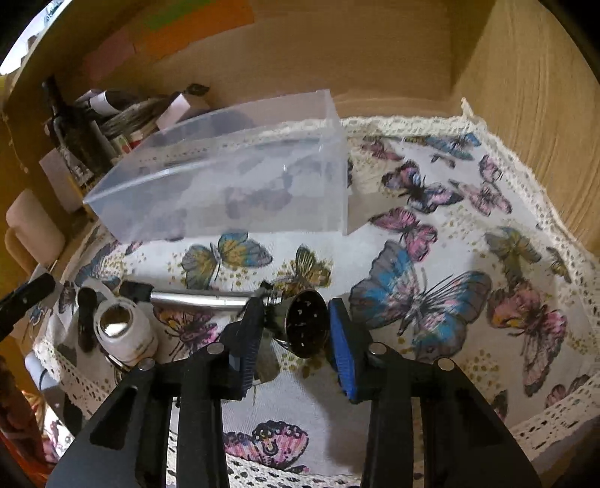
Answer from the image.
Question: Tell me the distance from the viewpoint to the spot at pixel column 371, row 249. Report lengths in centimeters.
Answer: 15.9 cm

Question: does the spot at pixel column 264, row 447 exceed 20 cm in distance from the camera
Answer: no

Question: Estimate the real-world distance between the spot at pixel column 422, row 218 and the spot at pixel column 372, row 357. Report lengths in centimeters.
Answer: 13.9 cm

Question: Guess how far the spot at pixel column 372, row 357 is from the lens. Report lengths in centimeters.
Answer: 7.1 cm

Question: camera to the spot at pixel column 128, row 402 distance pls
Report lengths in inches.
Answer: 1.8 in

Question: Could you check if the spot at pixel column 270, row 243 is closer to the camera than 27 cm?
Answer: yes

